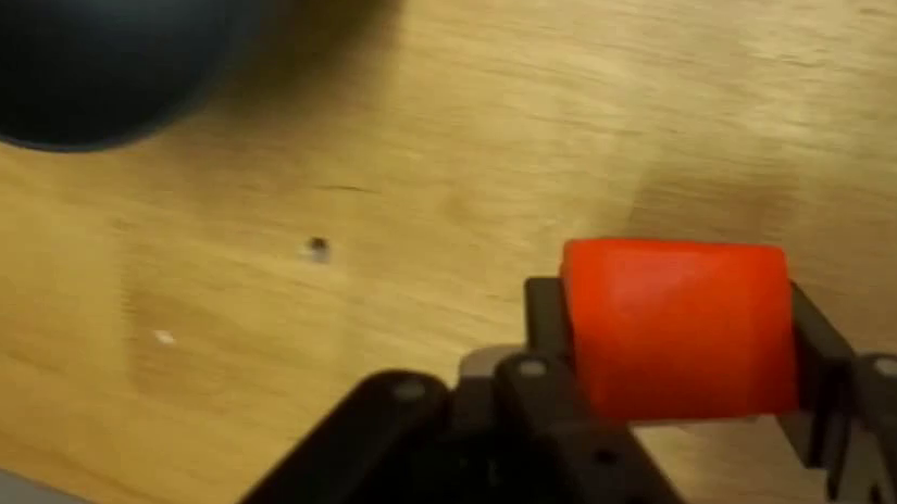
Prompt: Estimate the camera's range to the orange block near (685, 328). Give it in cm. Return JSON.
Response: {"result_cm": 14.5}

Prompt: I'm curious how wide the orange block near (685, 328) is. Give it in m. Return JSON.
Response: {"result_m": 0.041}

